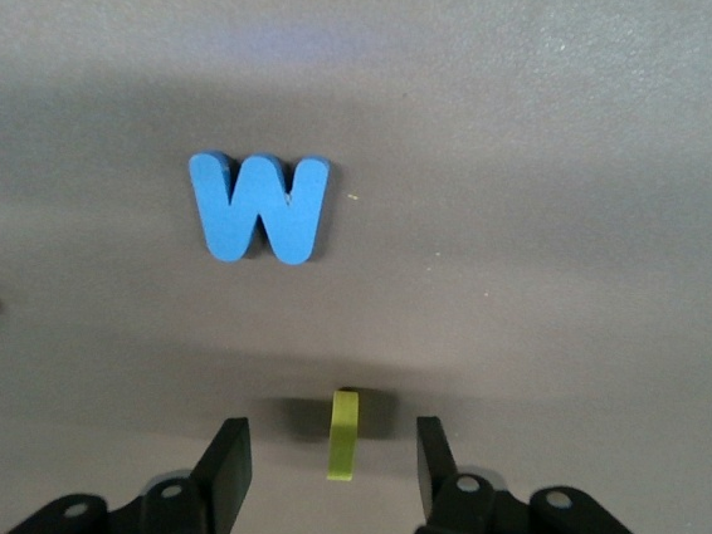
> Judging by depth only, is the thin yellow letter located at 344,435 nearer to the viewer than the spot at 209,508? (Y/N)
N
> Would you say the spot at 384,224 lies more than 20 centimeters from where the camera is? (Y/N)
N
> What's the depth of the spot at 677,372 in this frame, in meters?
0.164 meters
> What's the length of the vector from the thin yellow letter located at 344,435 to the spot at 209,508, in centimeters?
4.6 centimeters
